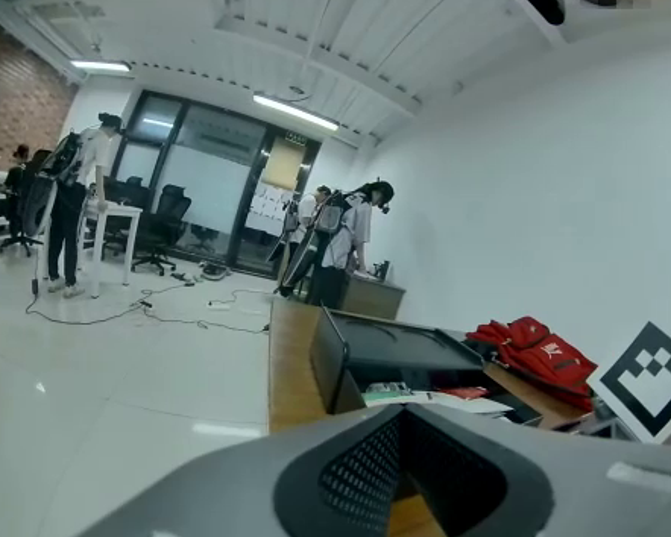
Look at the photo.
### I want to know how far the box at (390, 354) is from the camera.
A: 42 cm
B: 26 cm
B

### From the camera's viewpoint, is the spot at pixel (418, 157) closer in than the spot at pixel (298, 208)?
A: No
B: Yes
B

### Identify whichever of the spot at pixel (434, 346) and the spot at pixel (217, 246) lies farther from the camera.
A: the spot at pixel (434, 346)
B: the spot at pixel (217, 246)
B

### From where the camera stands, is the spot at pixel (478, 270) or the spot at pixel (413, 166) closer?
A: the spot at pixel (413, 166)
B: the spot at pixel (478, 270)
B

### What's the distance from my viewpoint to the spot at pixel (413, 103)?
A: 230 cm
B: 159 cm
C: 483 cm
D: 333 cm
A

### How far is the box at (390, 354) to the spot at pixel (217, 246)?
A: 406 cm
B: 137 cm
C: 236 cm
A

